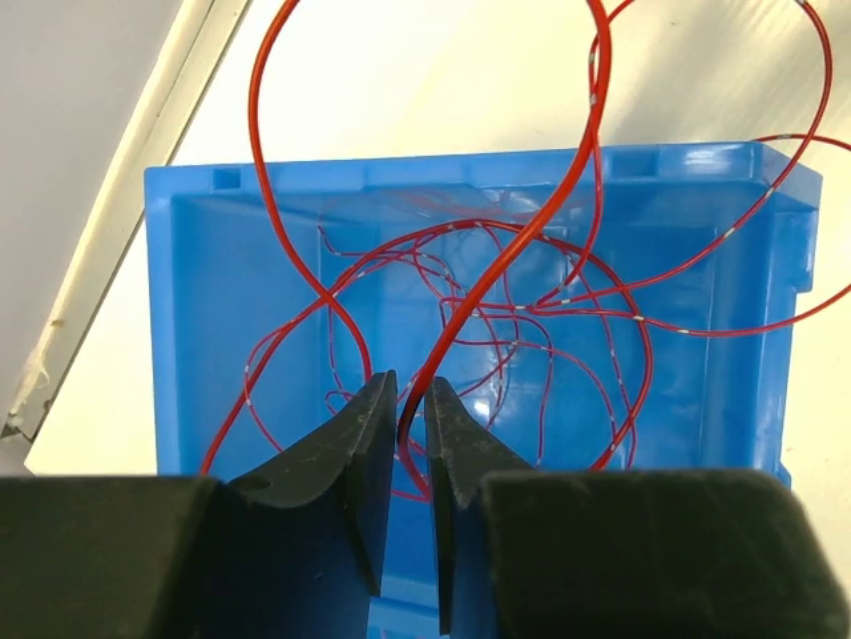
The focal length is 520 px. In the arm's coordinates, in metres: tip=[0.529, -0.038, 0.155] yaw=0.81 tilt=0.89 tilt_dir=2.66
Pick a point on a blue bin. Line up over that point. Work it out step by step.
Blue bin: pixel (213, 332)
Where the gripper would land: (498, 346)
Gap right in the image ≈ -0.103 m
Gap up in the image ≈ 0.011 m
Image right, in the arm's axes = (cos(yaw), sin(yaw)) = (cos(0.81), sin(0.81)) = (0.689, 0.724)
Image up, in the arm's axes = (-sin(yaw), cos(yaw)) = (-0.724, 0.689)
Move = gap right · image right + gap up · image up = -0.103 · (0.689, 0.724) + 0.011 · (-0.724, 0.689) = (-0.079, -0.067) m
Goal = tip + move = (0.529, -0.038) + (-0.079, -0.067) = (0.450, -0.105) m
Distance to move = √((-0.079)² + (-0.067)²) = 0.104 m
Already lined up (within 0.02 m)? 0.104 ≥ 0.02, so no
